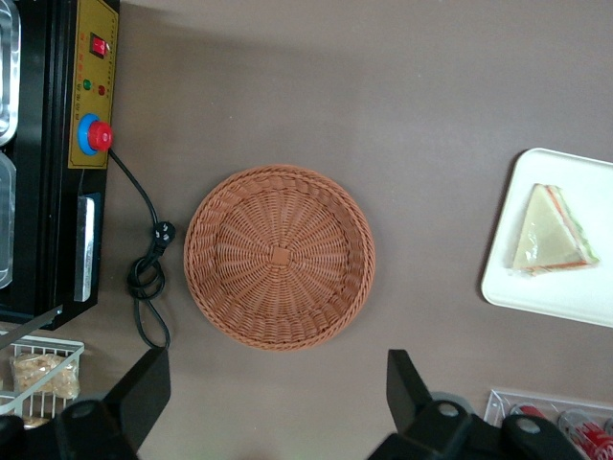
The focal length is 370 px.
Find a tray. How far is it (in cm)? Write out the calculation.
Location: (546, 287)
Opposite edges: (544, 314), (575, 156)
Size in pixels = √((575 − 544)² + (314 − 156)²) = 161 px
Real size ≈ 26.7 cm
Distance from the camera = focal length × real size / size in pixels = 370 × 26.7 / 161 = 61.4 cm
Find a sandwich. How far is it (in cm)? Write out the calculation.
Location: (553, 233)
Opposite edges: (522, 225), (587, 241)
Size in pixels = √((587 − 522)² + (241 − 225)²) = 67 px
Real size ≈ 11.4 cm
Distance from the camera = focal length × real size / size in pixels = 370 × 11.4 / 67 = 63.0 cm
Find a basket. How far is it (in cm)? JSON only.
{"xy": [279, 256], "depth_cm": 60.6}
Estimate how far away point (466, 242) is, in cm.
61.9
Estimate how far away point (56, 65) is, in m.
0.45
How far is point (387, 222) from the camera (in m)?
0.61
